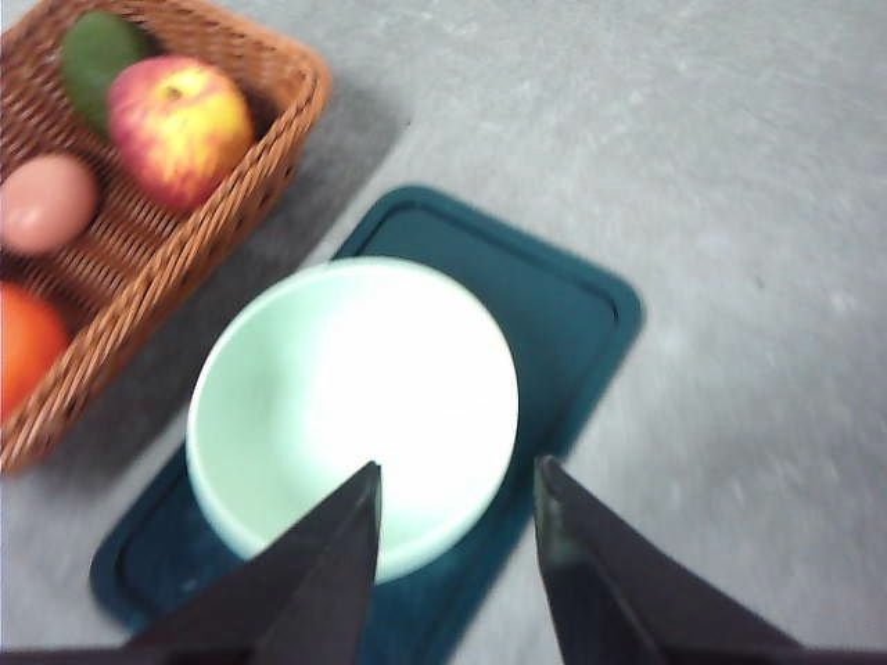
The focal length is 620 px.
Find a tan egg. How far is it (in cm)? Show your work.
Position in the image: (50, 194)
Opposite edges: (49, 154), (49, 251)
Span in the image = 251 - 154 = 97 px
Real span ≈ 5.3 cm
Depth = focal length * real span / span in the image = 620 * 5.3 / 97 = 33.9 cm
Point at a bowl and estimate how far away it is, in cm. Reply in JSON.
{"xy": [367, 359], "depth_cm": 30.3}
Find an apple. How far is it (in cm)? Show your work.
Position in the image: (180, 123)
Opposite edges: (127, 172), (225, 74)
Span in the image = sqrt((225 - 127)^2 + (172 - 74)^2) = 139 px
Real span ≈ 7.0 cm
Depth = focal length * real span / span in the image = 620 * 7.0 / 139 = 31.2 cm
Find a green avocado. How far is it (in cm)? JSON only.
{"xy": [103, 42], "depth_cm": 34.7}
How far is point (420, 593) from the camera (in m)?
0.28
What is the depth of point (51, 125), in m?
0.38
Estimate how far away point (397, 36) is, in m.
0.41
